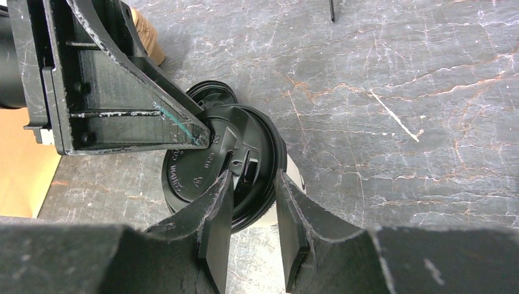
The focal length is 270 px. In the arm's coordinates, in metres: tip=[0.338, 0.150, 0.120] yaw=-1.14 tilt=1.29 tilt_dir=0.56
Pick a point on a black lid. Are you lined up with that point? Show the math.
Black lid: pixel (245, 151)
Where the gripper would land if lowered straight down: (258, 179)
Gap right in the picture ~ -0.008 m
Gap up in the picture ~ 0.018 m
Picture right, in the arm's axes = (cos(yaw), sin(yaw)) = (cos(-1.14), sin(-1.14)) = (0.418, -0.909)
Picture up, in the arm's axes = (-sin(yaw), cos(yaw)) = (0.909, 0.418)
Move = gap right * picture right + gap up * picture up = -0.008 * (0.418, -0.909) + 0.018 * (0.909, 0.418) = (0.013, 0.015) m
Goal = tip + move = (0.338, 0.150) + (0.013, 0.015) = (0.351, 0.165) m
Distance to move = sqrt(0.013**2 + 0.015**2) = 0.01985 m
Lined up (within 0.02 m)? 0.01985 < 0.02, so yes
